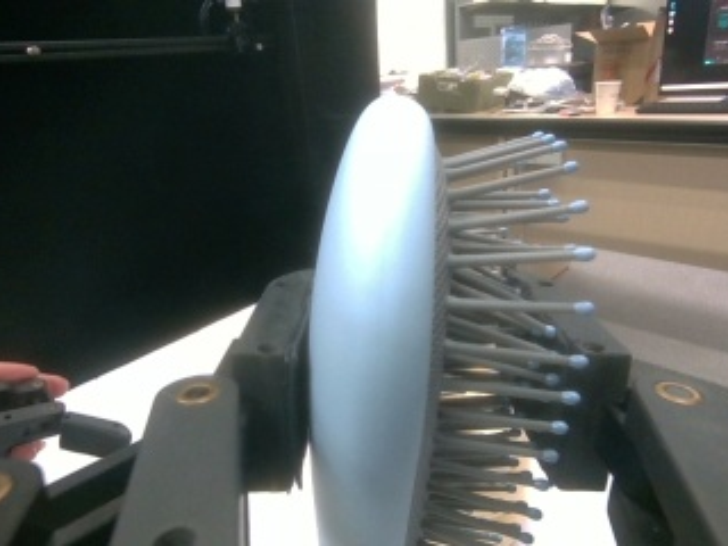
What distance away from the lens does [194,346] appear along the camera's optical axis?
23.14 inches

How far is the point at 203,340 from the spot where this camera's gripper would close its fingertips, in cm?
53.1

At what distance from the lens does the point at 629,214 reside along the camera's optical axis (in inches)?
61.28

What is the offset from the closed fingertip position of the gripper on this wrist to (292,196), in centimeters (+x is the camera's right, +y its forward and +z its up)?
(-24.4, 150.9, 25.6)

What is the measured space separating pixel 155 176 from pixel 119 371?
2.932ft

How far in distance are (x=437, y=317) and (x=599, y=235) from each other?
1759 mm

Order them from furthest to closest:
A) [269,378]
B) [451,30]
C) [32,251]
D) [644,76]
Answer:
[451,30] > [644,76] > [32,251] > [269,378]

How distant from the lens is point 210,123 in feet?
4.539

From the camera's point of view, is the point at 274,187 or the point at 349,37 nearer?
the point at 349,37

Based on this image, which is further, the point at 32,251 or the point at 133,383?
the point at 32,251

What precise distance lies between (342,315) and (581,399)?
0.133 feet

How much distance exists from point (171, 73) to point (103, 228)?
437mm

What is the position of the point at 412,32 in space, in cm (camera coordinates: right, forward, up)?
(36.7, 370.1, 180.5)

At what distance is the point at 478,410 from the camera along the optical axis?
0.274ft

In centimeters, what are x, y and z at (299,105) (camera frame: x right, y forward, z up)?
(-19.3, 146.8, 49.7)

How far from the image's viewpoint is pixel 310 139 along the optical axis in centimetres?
152.6

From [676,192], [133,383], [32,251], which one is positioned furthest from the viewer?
[676,192]

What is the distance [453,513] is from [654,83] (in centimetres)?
192.5

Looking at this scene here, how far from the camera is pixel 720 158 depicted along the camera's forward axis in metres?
1.344

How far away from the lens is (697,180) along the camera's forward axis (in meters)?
1.399

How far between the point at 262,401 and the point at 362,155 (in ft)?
0.139

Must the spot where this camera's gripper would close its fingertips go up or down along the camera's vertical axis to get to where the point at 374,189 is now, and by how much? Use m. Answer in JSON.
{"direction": "up", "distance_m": 0.019}

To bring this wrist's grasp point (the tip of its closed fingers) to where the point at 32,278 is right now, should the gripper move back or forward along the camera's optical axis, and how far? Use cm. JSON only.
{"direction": "forward", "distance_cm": 104.5}

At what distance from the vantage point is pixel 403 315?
6.9 centimetres

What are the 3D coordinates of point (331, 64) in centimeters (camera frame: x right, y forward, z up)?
(-9.6, 143.3, 60.5)

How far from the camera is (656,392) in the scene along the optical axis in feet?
0.236

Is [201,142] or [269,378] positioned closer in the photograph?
[269,378]
